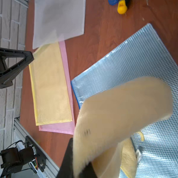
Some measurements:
- What's the sideways correction so the jaws line up with the bag located at [171, 77]? [centimetres]
- right 16.3 centimeters
- how far do the fingers have to go forward to get to the bag located at [171, 77]
[centimetres]
- 11.0 centimeters
- Looking through the gripper camera, what's the vertical distance between the gripper's aim line and the bag located at [171, 77]? [centimetres]
- up 2.2 centimeters
